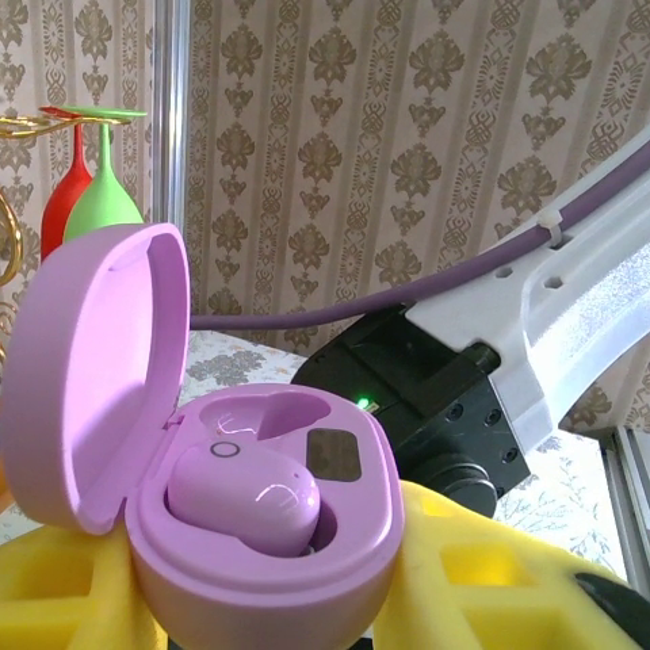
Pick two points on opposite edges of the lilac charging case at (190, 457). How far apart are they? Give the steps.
Physical size ≈ 5.8 cm
Endpoints: (24, 298), (367, 626)
Apparent size = √((367 − 24)² + (626 − 298)²) = 475 px
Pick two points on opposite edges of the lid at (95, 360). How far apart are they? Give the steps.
Physical size ≈ 4.1 cm
Endpoints: (62, 526), (122, 225)
Apparent size = √((122 − 62)² + (526 − 225)²) = 307 px
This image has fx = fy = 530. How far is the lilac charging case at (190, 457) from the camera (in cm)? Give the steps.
Distance = focal length × physical size / apparent size = 530 × 5.8 / 475 = 6.5 cm
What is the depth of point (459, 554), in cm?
6.8
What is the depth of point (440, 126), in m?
0.692
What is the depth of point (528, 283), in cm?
18.6
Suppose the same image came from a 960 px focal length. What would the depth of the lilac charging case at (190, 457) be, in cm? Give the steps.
Distance = focal length × physical size / apparent size = 960 × 5.8 / 475 = 11.7 cm
